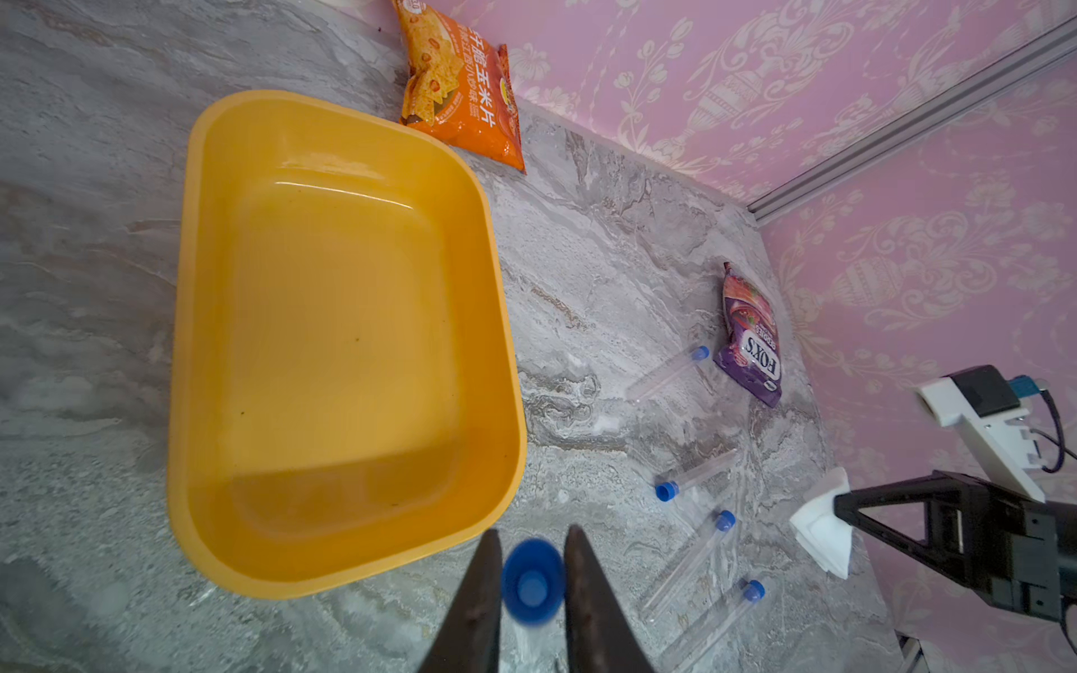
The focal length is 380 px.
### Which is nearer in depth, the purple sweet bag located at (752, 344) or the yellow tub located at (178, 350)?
Of the purple sweet bag located at (752, 344) and the yellow tub located at (178, 350), the camera is closer to the yellow tub.

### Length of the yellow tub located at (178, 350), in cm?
Based on the photo, the length of the yellow tub located at (178, 350) is estimated at 24.4 centimetres.

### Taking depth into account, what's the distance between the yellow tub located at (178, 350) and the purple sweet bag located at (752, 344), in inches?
The purple sweet bag located at (752, 344) lies at a distance from the yellow tub located at (178, 350) of about 22.3 inches.

